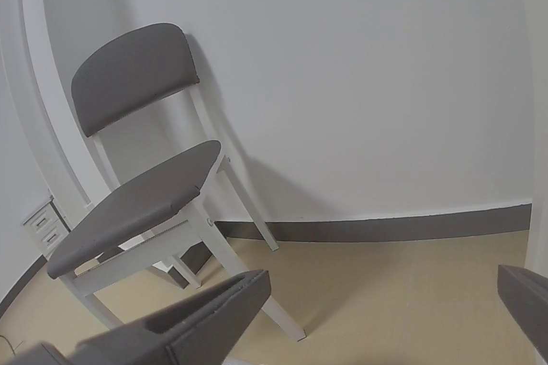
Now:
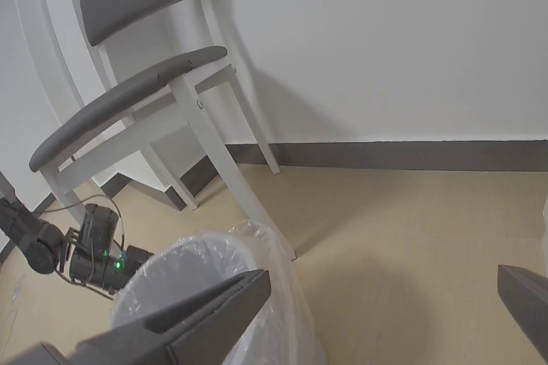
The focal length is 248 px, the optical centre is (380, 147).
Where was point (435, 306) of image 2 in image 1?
out of view
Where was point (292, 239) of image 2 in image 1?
[299, 318]
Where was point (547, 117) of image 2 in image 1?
[521, 185]
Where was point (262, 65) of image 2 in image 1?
[254, 153]
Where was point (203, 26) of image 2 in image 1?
[194, 116]
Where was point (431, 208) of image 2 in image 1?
[424, 278]
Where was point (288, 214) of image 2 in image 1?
[292, 292]
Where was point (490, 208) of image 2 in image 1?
[478, 272]
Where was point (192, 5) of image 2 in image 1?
[182, 97]
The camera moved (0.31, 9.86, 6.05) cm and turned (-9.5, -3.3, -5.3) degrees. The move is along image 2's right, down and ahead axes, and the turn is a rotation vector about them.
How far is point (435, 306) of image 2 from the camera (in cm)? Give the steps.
Match in image 1: out of view, so can't triangulate
Depth ≈ 36.3 cm
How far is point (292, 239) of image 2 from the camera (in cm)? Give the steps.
Match in image 1: (299, 318)
Lens distortion: too large to triangulate
Depth ≈ 54.7 cm
